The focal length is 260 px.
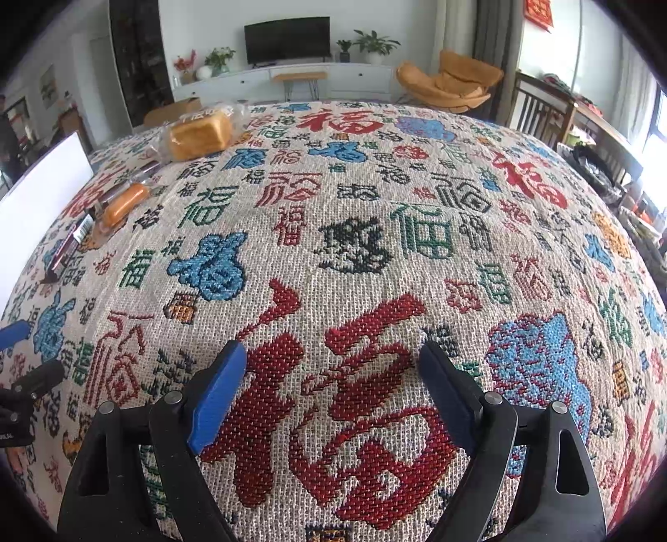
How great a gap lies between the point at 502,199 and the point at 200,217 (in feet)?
0.893

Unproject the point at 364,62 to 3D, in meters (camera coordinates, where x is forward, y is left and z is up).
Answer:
(1.876, -0.344, 2.110)

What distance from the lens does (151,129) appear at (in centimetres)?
40.1

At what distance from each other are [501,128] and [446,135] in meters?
0.225

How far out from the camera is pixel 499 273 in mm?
147

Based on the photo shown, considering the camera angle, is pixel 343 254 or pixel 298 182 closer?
pixel 343 254

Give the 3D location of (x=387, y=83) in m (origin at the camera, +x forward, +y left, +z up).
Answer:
(1.956, -0.565, 1.888)

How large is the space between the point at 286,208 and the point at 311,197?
3.1cm

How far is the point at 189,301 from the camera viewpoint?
5.36 inches

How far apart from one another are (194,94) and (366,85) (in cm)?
185.6

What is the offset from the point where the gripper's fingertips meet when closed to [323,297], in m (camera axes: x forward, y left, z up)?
(0.009, 0.005, 0.025)

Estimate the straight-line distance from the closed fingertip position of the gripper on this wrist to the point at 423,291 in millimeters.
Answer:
60

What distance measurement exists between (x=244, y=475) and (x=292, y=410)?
0.127 ft

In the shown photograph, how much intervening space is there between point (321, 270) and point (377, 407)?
82 millimetres

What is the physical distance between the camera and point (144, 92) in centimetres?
186.5

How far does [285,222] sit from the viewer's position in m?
0.171

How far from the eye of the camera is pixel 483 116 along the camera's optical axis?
162.9 centimetres

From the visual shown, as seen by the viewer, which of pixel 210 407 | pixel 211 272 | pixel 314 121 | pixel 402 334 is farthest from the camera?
pixel 314 121

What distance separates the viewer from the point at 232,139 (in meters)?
0.262

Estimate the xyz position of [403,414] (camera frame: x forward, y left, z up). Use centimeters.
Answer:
(9.9, -3.3, -6.1)

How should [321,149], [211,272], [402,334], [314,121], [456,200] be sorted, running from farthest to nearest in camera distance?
[314,121] > [321,149] > [456,200] > [211,272] > [402,334]

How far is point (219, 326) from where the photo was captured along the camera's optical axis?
0.415 feet

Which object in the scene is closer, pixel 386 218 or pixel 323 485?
pixel 323 485

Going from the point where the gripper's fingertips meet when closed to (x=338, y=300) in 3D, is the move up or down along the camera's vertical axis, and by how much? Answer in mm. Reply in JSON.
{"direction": "up", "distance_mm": 24}

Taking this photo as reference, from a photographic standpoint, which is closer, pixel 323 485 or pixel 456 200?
pixel 323 485

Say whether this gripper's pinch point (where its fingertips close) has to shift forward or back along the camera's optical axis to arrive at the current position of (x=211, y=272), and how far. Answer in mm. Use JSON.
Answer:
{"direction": "forward", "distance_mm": 20}

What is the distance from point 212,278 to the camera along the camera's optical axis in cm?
14.8
